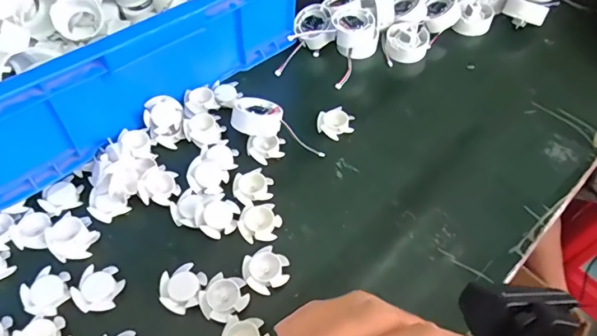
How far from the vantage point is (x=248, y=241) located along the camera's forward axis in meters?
0.416

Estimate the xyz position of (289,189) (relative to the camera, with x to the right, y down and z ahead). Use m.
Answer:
(-0.010, 0.022, 0.458)

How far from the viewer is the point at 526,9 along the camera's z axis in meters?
0.590

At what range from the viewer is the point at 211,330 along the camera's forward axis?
0.367 m

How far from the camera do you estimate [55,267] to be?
397mm

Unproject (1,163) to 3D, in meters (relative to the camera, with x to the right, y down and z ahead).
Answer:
(-0.271, -0.004, 0.403)

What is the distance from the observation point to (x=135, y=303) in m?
0.385

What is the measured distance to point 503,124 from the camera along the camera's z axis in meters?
0.497

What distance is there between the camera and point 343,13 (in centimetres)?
55.5

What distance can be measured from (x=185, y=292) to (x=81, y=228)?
120mm

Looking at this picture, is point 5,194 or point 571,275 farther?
point 571,275

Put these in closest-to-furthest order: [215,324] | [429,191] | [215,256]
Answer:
[215,324] < [215,256] < [429,191]

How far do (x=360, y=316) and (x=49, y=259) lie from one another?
0.354 metres

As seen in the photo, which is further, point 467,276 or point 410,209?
point 410,209

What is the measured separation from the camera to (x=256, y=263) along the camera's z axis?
15.56 inches

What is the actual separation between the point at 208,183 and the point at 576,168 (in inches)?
15.05

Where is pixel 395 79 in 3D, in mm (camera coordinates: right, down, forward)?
(126, -115, 576)

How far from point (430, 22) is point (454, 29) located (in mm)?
40

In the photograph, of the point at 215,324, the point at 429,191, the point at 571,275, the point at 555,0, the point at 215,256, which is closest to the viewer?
the point at 215,324

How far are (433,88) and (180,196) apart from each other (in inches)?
12.97

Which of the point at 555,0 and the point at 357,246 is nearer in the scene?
the point at 357,246

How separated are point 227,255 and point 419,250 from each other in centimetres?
17.8

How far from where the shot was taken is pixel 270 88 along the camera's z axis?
1.774 ft
